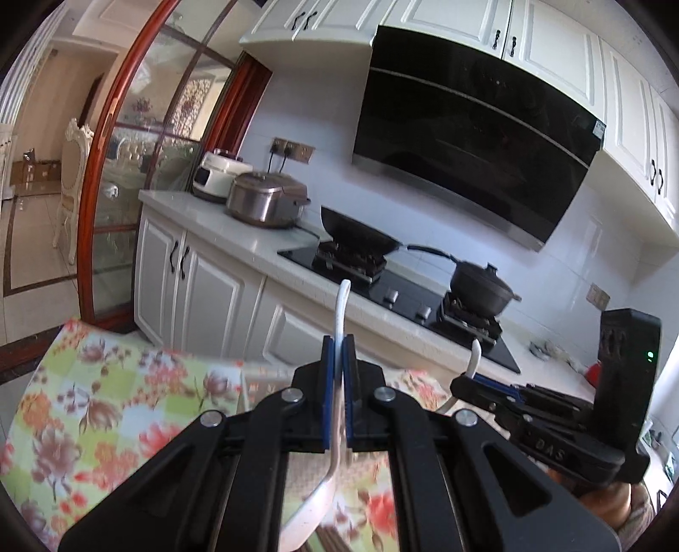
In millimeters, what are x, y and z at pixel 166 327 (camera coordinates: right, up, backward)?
(-756, -210, -963)

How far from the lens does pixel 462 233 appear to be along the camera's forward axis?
105.3cm

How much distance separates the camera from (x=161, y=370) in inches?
12.57

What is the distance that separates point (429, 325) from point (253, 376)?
56.0cm

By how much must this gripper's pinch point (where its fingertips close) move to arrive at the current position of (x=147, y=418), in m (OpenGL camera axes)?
(-0.246, -0.145, -0.105)

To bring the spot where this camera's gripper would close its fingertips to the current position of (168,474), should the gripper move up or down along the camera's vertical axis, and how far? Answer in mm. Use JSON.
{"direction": "down", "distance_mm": 16}

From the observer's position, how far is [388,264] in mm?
1146

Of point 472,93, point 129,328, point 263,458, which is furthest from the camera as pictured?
point 129,328

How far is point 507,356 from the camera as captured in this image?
2.157 ft

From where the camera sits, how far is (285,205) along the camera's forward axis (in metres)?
1.011

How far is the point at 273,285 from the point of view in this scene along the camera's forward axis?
0.716 m

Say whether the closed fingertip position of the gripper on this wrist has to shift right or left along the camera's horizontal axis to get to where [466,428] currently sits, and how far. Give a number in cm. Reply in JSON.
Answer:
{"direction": "right", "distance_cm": 3.8}

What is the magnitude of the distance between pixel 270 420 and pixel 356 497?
1.015 ft

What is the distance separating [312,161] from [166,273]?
858 mm

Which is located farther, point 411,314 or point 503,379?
point 411,314

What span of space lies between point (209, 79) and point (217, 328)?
130.0cm

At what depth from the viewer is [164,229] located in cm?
85.2

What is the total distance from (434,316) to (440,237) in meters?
0.475

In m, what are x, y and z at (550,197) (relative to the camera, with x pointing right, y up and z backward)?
(0.804, 0.310, -0.715)

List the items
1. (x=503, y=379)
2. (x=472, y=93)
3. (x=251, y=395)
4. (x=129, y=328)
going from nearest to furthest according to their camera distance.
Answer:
(x=251, y=395)
(x=503, y=379)
(x=472, y=93)
(x=129, y=328)

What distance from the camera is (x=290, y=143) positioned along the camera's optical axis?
4.028 ft

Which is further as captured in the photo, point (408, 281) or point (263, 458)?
point (408, 281)

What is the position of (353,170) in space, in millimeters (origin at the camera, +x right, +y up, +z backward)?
(69, 513, -1156)

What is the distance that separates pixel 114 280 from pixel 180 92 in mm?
1045

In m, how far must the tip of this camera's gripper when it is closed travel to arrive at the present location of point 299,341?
0.621

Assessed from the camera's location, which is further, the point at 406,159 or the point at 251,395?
the point at 406,159

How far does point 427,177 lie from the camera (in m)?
0.944
